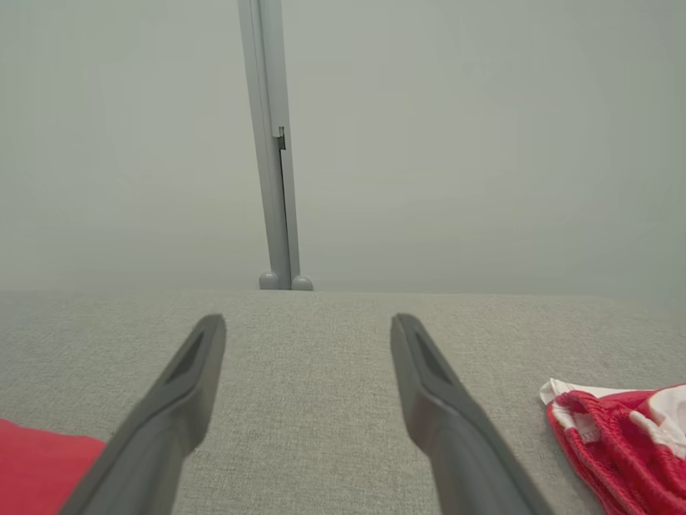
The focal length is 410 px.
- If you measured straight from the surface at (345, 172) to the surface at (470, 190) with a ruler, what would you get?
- Roughly 0.197 metres.
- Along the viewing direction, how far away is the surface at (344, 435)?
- Roughly 0.254 metres.
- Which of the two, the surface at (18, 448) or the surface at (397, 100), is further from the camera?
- That's the surface at (397, 100).
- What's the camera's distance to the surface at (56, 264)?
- The camera is 0.811 metres from the surface at (56, 264).
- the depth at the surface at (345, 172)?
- I'd estimate 0.680 metres.
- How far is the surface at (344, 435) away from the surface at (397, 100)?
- Approximately 0.515 metres.
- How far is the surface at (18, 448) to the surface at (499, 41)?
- roughly 0.678 metres
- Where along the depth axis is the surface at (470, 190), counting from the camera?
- 0.673 metres, roughly.
